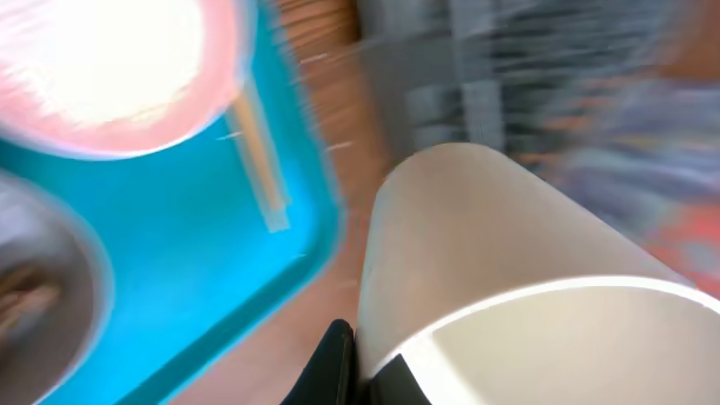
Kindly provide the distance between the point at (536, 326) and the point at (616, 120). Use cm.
I get 85.5 cm.

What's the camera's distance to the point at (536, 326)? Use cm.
Maybe 11.8 cm.

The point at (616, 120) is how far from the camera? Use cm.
The camera is 79.3 cm from the point at (616, 120).

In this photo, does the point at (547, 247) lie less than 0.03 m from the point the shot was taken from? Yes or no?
no

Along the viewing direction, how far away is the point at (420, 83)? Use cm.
Close to 27.0 cm.

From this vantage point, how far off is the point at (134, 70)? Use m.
0.186 m or so.

